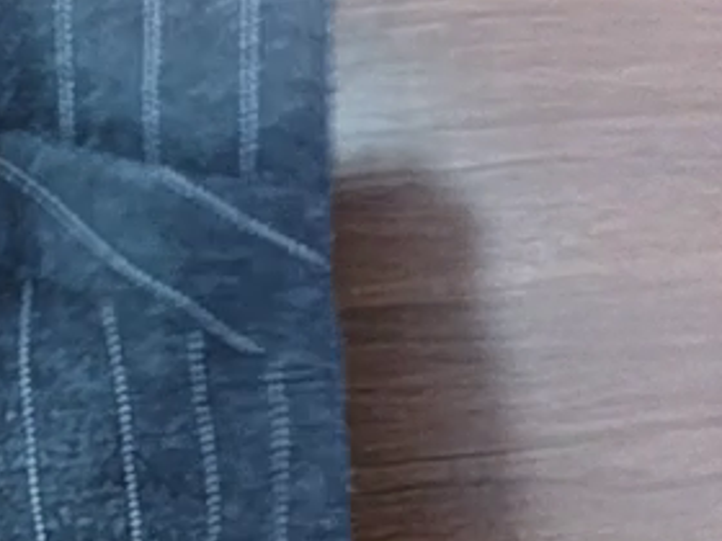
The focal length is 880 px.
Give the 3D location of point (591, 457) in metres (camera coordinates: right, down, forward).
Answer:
(0.033, 0.026, 0.118)

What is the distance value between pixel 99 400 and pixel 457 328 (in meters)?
0.048

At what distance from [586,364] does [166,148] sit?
2.49 inches

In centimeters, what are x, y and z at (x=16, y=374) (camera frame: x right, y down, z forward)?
(-4.0, 1.2, 9.5)

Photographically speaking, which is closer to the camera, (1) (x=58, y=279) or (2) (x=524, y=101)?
(1) (x=58, y=279)

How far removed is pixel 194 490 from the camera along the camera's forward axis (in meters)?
0.094

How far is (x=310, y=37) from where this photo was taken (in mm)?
101

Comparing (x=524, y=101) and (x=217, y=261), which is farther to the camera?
(x=524, y=101)

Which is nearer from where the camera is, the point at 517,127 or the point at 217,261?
the point at 217,261

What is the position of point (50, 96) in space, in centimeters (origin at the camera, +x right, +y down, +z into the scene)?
(-3.7, -2.1, 10.0)

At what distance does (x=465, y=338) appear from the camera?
117 millimetres

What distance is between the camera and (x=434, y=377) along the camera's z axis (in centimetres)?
11.7

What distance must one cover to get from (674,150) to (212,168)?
0.066 metres

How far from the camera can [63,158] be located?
9.6 cm

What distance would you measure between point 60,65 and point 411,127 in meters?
0.047

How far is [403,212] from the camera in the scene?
4.61 inches

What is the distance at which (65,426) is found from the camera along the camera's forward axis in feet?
0.314

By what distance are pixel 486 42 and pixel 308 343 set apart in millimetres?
55

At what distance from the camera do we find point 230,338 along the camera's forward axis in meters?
0.089

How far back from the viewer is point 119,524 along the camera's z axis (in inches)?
3.79

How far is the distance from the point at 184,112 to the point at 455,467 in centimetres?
5.9
